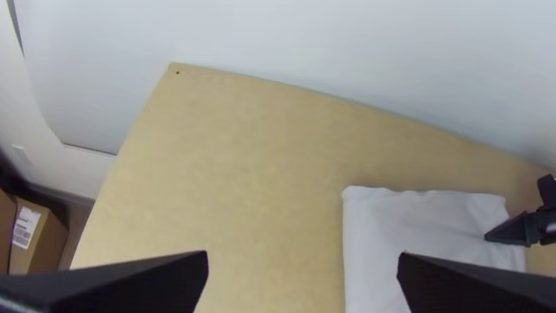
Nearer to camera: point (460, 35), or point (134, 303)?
Point (134, 303).
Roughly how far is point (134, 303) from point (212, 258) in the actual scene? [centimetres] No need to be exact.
32 cm.
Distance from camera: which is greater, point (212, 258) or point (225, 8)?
Point (225, 8).
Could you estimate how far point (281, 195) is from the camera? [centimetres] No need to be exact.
44 cm.
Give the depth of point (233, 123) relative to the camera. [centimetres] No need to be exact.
50 cm.
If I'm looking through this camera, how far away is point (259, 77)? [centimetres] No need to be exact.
57 cm.
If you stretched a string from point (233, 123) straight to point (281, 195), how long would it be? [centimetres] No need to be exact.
14 cm.
